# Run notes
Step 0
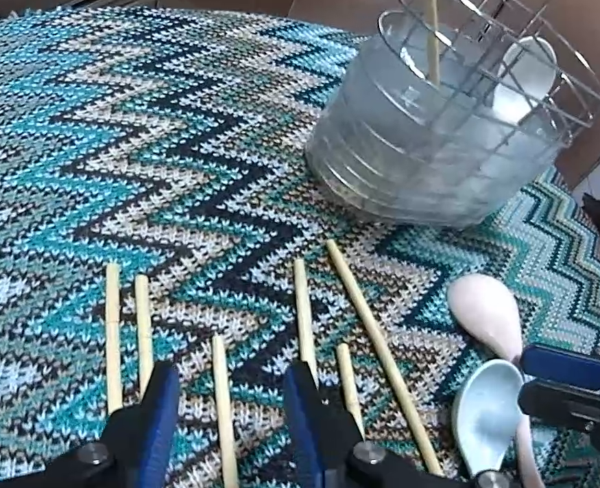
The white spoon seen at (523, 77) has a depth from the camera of 222mm.
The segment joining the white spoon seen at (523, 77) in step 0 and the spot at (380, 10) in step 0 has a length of 841mm.
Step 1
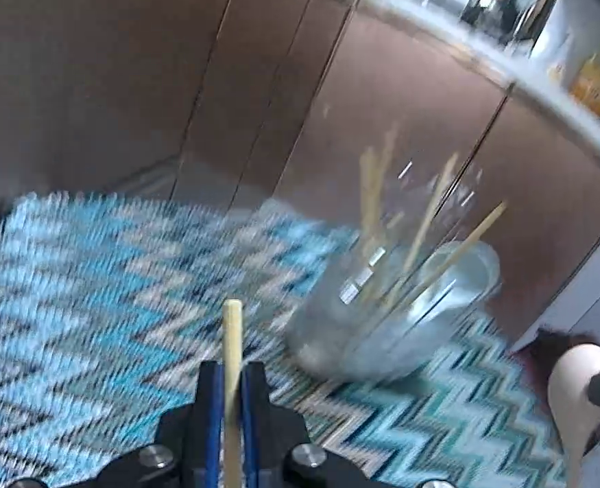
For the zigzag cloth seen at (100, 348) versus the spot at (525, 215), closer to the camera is the zigzag cloth seen at (100, 348).
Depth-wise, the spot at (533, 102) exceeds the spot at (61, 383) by 656mm.
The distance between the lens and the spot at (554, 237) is 1026mm.
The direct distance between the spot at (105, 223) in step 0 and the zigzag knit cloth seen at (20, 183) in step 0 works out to 52mm.
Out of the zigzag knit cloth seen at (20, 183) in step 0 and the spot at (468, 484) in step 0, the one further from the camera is the zigzag knit cloth seen at (20, 183) in step 0.
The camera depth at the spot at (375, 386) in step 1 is 380mm.
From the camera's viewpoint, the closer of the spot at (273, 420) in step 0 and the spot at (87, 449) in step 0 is the spot at (87, 449) in step 0.
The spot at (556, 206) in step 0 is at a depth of 360mm.
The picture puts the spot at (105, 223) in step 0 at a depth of 178mm.
